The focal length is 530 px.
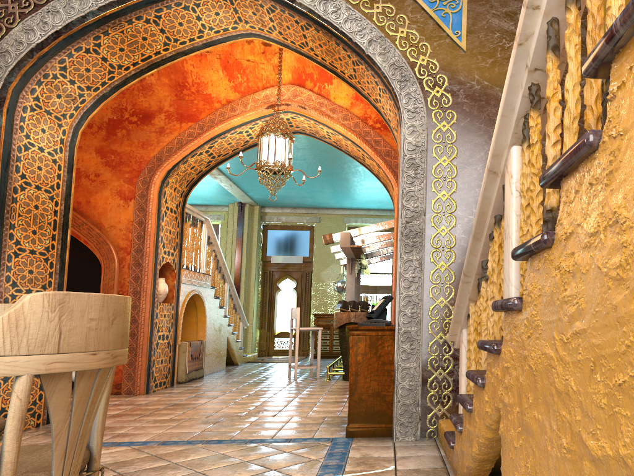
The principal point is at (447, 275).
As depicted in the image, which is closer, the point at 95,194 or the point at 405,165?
the point at 405,165

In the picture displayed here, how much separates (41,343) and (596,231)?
4.69ft

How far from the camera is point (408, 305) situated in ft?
16.1

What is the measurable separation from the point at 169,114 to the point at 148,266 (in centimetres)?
234

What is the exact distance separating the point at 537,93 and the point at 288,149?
5.67m

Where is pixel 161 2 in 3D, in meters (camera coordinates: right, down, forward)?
(-2.80, -2.66, 5.13)

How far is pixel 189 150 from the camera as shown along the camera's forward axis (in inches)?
315

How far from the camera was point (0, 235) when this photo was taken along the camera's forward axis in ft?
15.6

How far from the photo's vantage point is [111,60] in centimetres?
550

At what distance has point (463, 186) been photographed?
515cm

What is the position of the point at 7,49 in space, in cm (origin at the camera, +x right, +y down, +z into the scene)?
(-393, -201, 470)

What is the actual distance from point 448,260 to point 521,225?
2.77m

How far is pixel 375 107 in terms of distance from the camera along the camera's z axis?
6.18 meters

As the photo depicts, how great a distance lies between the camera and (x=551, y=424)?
1603 millimetres

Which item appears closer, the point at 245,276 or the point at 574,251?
the point at 574,251

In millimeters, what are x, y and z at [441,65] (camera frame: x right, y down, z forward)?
(-60, -2086, 5232)

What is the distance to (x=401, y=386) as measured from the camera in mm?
4826

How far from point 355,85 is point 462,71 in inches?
58.3

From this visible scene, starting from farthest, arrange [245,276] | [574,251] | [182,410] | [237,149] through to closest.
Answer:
[245,276], [237,149], [182,410], [574,251]

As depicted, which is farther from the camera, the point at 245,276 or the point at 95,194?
the point at 245,276

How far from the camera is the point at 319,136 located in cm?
913

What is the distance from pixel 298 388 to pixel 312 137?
14.3ft

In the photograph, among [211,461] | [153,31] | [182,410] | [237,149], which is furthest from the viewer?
[237,149]
